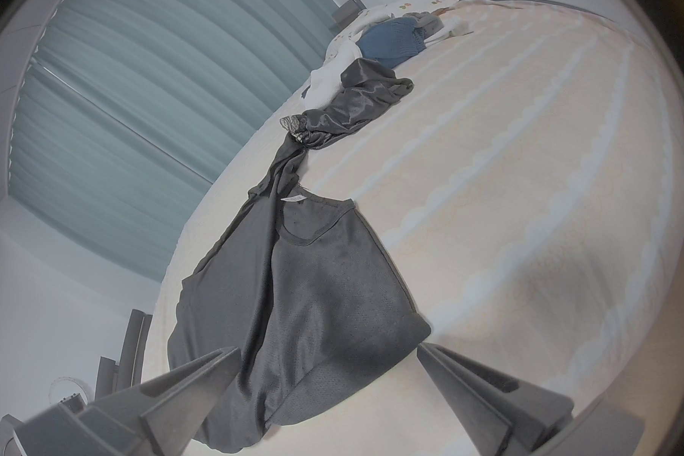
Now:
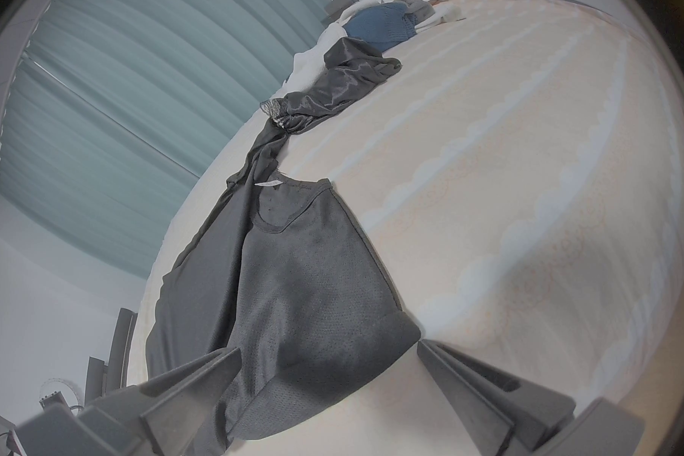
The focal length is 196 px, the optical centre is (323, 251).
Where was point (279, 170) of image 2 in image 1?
[301, 184]
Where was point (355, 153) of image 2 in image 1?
[374, 175]
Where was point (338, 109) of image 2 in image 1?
[355, 128]
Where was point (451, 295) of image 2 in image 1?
[455, 301]
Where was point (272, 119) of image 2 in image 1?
[291, 133]
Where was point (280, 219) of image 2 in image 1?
[307, 232]
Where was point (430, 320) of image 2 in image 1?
[439, 319]
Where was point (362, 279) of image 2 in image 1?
[384, 288]
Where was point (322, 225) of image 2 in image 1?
[348, 241]
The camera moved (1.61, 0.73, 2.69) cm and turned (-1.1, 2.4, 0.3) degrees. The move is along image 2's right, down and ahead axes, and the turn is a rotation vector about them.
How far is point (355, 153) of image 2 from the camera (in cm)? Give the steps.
Match in image 1: (374, 175)
Lens distortion: too large to triangulate
Estimated depth ≈ 17.9 cm
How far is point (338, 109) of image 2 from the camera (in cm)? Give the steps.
Match in image 1: (355, 128)
Lens distortion: too large to triangulate
Estimated depth ≈ 24.0 cm
